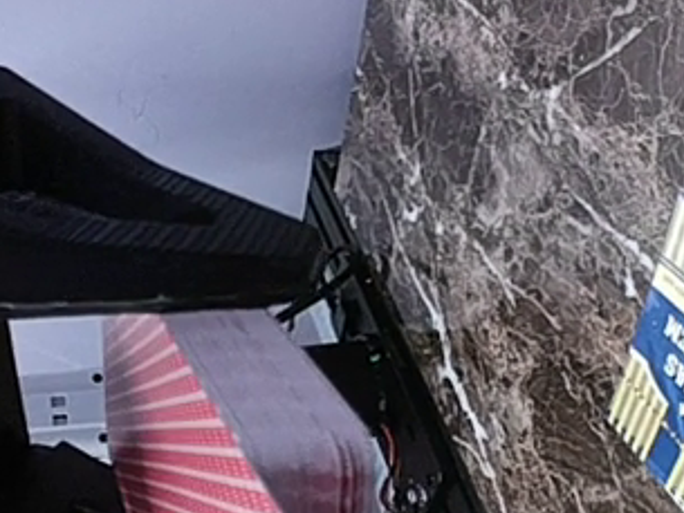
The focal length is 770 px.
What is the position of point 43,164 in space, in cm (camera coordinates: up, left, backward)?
(1.6, 5.2, -12.6)

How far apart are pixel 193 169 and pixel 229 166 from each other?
30 mm

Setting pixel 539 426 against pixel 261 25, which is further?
pixel 261 25

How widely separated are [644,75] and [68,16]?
0.408m

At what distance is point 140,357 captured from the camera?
0.368 feet

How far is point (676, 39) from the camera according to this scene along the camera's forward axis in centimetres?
23.7

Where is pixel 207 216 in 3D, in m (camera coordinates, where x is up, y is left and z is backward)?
(0.006, 0.020, -0.111)

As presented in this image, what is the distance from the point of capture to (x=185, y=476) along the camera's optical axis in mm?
98

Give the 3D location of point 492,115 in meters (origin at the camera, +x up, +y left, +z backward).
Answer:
(0.068, -0.072, -0.362)

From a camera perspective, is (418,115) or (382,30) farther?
(382,30)

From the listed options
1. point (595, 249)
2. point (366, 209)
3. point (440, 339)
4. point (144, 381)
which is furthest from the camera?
point (366, 209)

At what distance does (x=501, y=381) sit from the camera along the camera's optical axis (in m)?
0.370

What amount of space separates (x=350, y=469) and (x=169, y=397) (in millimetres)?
34

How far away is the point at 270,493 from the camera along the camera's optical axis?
0.235 feet

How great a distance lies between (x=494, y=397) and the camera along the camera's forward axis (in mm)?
377

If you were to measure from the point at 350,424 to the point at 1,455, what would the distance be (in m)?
0.119

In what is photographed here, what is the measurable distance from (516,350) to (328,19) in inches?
12.61

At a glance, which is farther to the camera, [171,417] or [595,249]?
[595,249]

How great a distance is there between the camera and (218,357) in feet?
0.293

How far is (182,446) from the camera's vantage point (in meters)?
0.095

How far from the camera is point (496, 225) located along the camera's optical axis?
366mm

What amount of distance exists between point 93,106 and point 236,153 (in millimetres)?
127

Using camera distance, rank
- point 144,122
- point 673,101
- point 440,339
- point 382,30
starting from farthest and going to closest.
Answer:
1. point 144,122
2. point 382,30
3. point 440,339
4. point 673,101
